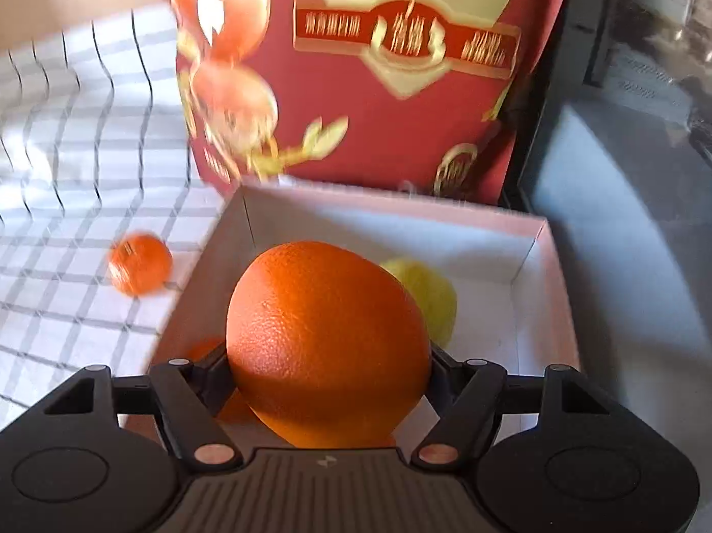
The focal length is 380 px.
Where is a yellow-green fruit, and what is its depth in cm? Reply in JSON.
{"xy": [429, 297], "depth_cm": 18.1}
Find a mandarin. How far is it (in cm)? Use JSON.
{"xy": [138, 264], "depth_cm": 23.2}
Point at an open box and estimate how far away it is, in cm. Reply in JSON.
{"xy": [541, 235], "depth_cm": 20.4}
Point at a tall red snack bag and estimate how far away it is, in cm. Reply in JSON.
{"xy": [372, 36], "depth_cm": 17.1}
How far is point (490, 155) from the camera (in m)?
0.214
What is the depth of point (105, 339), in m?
0.232
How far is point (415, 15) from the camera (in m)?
0.157
